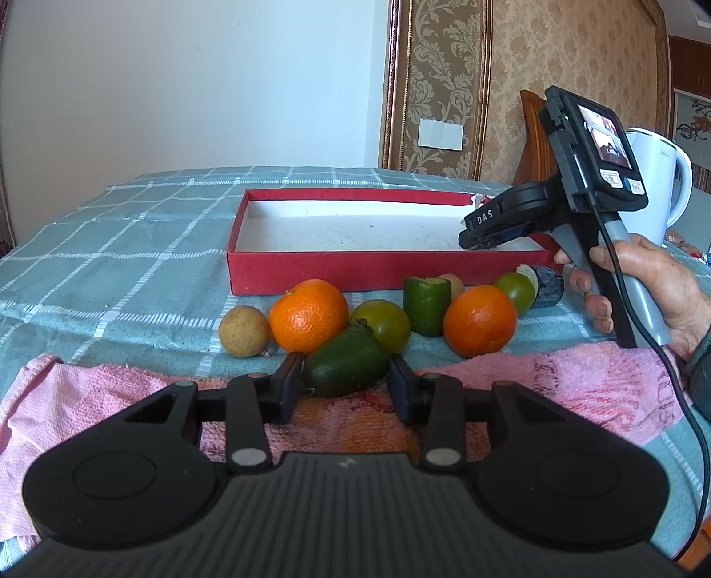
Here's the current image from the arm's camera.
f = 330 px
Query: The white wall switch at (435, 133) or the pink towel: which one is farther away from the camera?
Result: The white wall switch
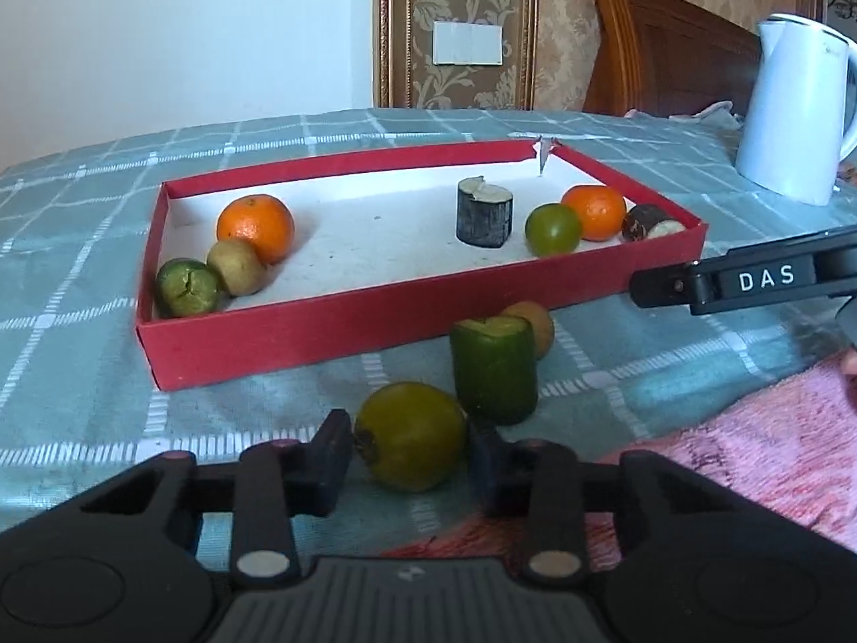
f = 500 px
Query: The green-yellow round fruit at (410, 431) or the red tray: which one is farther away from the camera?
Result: The red tray
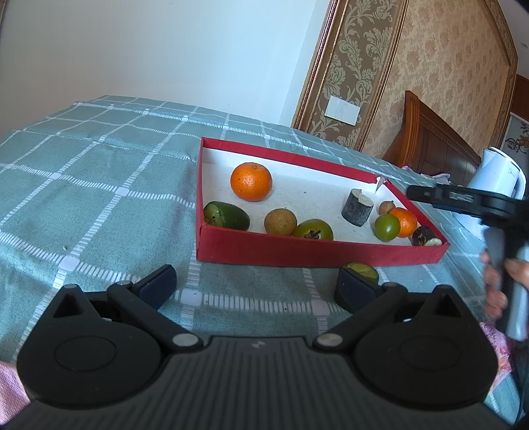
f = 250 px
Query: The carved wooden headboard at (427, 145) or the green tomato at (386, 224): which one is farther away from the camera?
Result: The carved wooden headboard
